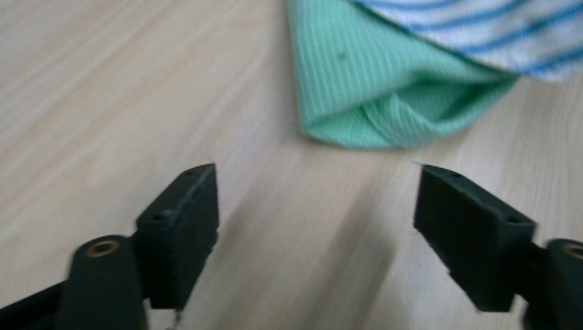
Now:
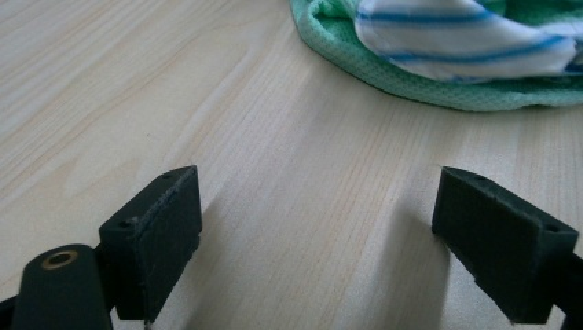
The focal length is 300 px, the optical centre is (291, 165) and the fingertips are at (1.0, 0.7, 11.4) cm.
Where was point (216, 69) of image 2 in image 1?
[228, 71]
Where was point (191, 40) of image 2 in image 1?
[205, 37]
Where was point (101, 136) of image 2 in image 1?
[119, 132]
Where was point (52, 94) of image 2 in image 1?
[72, 85]
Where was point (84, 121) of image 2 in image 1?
[103, 116]
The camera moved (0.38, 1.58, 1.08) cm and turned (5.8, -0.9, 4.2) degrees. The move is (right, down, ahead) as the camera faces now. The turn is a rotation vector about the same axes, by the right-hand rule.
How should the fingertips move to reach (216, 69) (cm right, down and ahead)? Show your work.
Same point in image 1: (228, 71)
Lens distortion: small
Without the rotation = (228, 71) rotated by (-5.8, 0.9, -4.2) degrees = (229, 108)
Disparity in y = 108 − 69 = 39 px
Pixels from centre = 108 − 165 = -57 px
Depth = (focal length × move down − pixels from centre × move ahead) ÷ disparity = (300 × 1.58 − (-57) × 1.08) ÷ 39 = (474 − (-61.56)) ÷ 39 = 535.56 ÷ 39 = 13.7 cm
Right of the camera = (x − centre x) × depth ÷ focal length = (216 − 291) × 13.7 ÷ 300 = -3.4 cm
Down from the camera = (y − centre y) × depth ÷ focal length = (69 − 165) × 13.7 ÷ 300 = -4.4 cm
From the fingertips = (right, down, depth) − fingertips = (-3.4, -4.4, 13.7) − (1.0, 0.7, 11.4) = (-4.4, -5.1, 2.3) cm
Between the fingers? no
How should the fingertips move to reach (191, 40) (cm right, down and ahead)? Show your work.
Same point in image 1: (205, 37)
Lens distortion: small
Without the rotation = (205, 37) rotated by (-5.8, 0.9, -4.2) degrees = (205, 78)
Disparity in y = 78 − 40 = 38 px
Pixels from centre = 78 − 165 = -87 px
Depth = (focal length × move down − pixels from centre × move ahead) ÷ disparity = (300 × 1.58 − (-87) × 1.08) ÷ 38 = (474 − (-93.96)) ÷ 38 = 567.96 ÷ 38 = 14.9 cm
Right of the camera = (x − centre x) × depth ÷ focal length = (191 − 291) × 14.9 ÷ 300 = -5.0 cm
Down from the camera = (y − centre y) × depth ÷ focal length = (40 − 165) × 14.9 ÷ 300 = -6.2 cm
From the fingertips = (right, down, depth) − fingertips = (-5.0, -6.2, 14.9) − (1.0, 0.7, 11.4) = (-6.0, -6.9, 3.5) cm
Between the fingers? no
